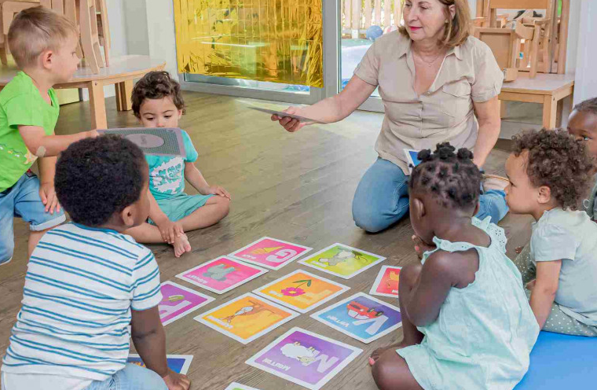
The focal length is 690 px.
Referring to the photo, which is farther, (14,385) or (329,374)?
(329,374)

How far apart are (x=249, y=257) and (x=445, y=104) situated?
3.16ft

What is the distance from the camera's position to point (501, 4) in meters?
4.04

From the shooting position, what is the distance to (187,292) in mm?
2261

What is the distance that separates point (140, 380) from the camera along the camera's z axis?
5.03 feet

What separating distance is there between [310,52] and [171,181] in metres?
2.78

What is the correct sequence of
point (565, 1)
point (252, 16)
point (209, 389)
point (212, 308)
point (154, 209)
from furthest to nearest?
point (252, 16), point (565, 1), point (154, 209), point (212, 308), point (209, 389)

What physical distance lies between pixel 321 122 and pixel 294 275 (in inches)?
25.8

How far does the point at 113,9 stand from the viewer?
5905 millimetres

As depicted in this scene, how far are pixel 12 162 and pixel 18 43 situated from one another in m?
0.37

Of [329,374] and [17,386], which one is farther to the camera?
[329,374]

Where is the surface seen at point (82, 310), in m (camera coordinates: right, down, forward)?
(-0.43, 0.23, 1.39)

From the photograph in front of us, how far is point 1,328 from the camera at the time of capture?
2094mm

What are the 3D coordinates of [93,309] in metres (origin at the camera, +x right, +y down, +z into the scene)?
(-0.41, 0.23, 1.40)

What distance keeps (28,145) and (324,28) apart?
11.3ft

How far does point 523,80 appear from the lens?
380 cm

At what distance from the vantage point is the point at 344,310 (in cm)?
211

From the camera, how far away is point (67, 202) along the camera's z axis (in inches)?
56.2

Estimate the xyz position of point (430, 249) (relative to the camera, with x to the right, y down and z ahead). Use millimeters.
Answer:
(322, 132, 1671)

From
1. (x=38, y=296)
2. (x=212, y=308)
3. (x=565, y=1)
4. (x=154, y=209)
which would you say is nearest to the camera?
(x=38, y=296)

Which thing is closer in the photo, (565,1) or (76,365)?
(76,365)

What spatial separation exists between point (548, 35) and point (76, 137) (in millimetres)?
2914

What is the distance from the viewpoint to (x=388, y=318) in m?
2.06
